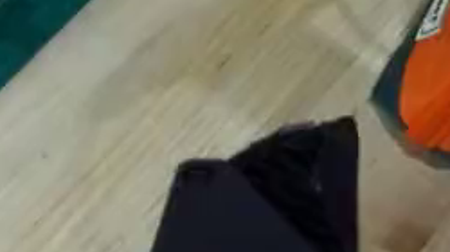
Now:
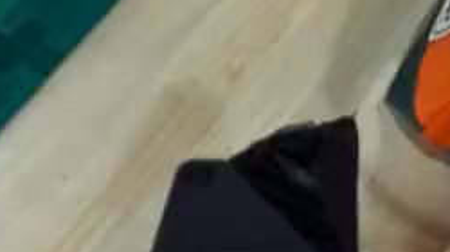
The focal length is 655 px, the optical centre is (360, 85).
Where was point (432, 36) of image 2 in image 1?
[419, 36]
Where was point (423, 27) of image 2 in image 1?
[411, 27]
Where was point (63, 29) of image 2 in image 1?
[52, 6]
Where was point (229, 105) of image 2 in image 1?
[216, 92]
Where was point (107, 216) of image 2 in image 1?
[87, 197]
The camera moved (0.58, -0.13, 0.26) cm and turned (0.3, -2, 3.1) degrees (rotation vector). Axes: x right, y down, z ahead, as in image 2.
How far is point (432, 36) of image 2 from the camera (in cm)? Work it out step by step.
Same point in image 1: (419, 36)
Lens distortion: small
Corrected for the turn = (419, 36) rotated by (-0.3, 2, -3.1) degrees = (439, 36)
Disparity in x = 439 - 432 = 7 px, too small to triangulate
Depth by eye ~ 33.6 cm
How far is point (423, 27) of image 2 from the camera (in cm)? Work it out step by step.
Same point in image 1: (411, 27)
Lens distortion: small
Corrected for the turn = (411, 27) rotated by (-0.3, 2, -3.1) degrees = (431, 27)
Disparity in x = 431 - 423 = 8 px, too small to triangulate
Depth by eye ~ 37.8 cm
